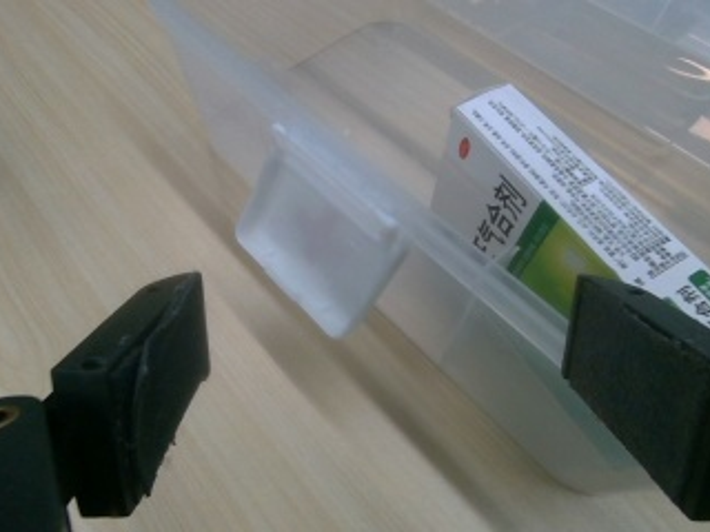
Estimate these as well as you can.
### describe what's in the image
Wrist view of two dark gripper fingers over a light wood-grain surface, with a clear plastic bin that has a white and green printed package in it.

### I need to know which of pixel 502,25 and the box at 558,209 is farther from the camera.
pixel 502,25

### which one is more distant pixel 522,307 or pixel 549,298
pixel 549,298

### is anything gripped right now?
Nothing is gripped, the fingers are open with a wide gap between them.

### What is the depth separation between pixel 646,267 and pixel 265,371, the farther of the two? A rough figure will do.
8 cm

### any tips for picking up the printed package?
Come in from above so you clear the bin walls, and squeeze lightly so the cardboard doesn't crush.

